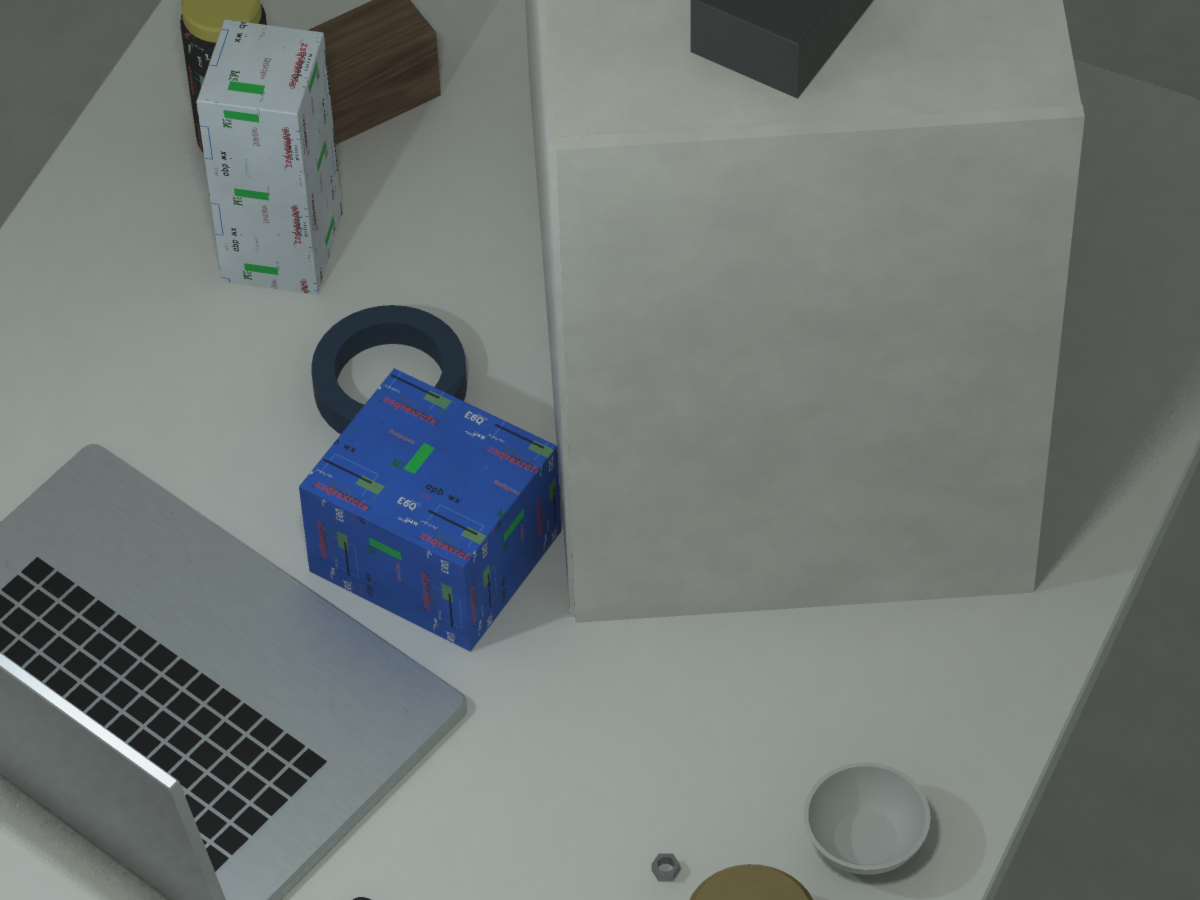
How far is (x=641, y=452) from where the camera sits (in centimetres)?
272.8

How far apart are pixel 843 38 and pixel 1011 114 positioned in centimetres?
11.4

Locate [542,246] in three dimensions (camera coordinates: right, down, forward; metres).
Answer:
(-0.041, -0.145, 3.037)

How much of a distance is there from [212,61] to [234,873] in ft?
1.863

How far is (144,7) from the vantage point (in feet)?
14.282

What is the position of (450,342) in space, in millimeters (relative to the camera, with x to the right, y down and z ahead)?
(-105, -75, 2991)

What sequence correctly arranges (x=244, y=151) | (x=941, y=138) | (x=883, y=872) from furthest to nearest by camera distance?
(x=244, y=151)
(x=883, y=872)
(x=941, y=138)

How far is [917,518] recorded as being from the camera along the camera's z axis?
280.6cm

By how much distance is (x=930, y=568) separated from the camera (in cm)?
285.2

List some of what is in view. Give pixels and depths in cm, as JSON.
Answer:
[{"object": "box", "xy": [431, 508], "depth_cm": 281.2}]

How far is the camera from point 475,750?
2.814m

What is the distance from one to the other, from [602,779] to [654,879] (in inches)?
3.29

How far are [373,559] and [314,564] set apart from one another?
66 mm

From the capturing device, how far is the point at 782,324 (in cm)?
263.4

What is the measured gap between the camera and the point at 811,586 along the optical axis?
2859mm

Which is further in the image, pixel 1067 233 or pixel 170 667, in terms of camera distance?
pixel 170 667

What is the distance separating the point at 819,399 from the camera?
269.7cm

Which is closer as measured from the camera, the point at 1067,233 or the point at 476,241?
the point at 1067,233
